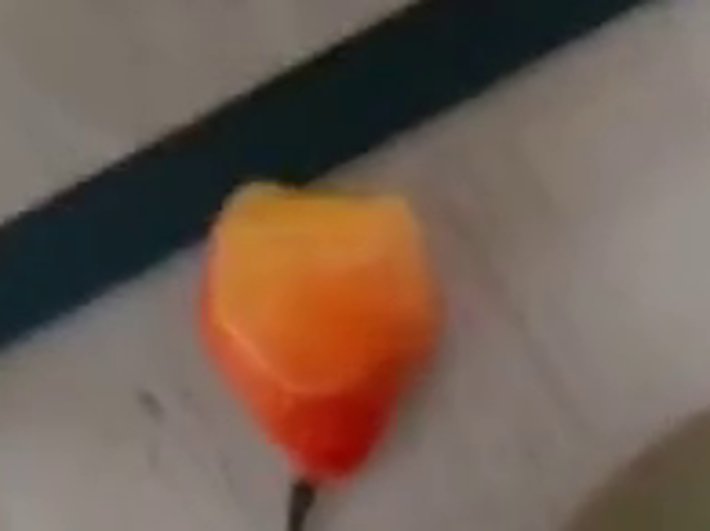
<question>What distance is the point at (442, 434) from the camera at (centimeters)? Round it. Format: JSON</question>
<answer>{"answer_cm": 16}</answer>
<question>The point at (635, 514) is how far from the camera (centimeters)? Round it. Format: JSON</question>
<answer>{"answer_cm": 15}</answer>
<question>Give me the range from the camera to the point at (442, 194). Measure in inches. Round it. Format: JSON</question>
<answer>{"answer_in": 6}</answer>
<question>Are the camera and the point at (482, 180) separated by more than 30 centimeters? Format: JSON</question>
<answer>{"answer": false}</answer>
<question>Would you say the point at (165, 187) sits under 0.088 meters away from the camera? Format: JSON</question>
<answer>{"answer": false}</answer>
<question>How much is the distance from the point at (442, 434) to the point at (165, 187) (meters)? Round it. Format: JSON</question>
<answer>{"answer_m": 0.05}</answer>
